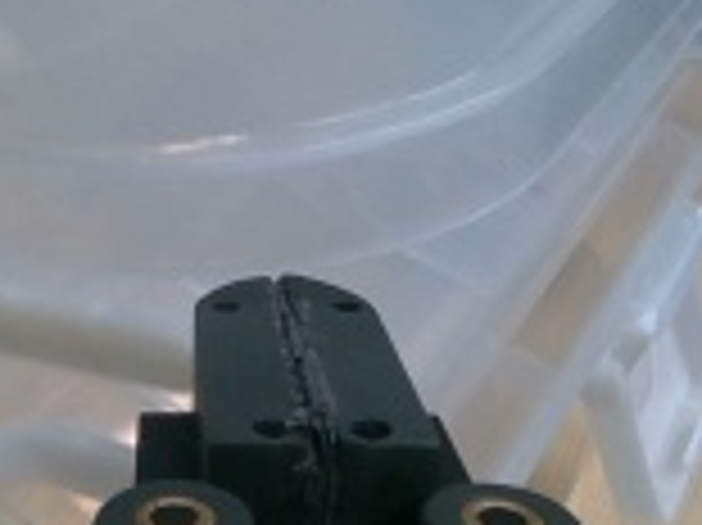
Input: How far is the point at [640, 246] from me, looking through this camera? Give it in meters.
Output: roughly 0.257m
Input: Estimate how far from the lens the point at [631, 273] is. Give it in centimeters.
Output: roughly 24.3cm
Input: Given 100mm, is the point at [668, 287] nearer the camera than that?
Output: no
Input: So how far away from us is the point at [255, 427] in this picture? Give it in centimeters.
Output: roughly 8.4cm
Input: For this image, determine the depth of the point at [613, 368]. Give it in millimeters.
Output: roughly 231mm
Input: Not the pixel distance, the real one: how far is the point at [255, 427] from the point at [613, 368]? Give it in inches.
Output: roughly 6.4in
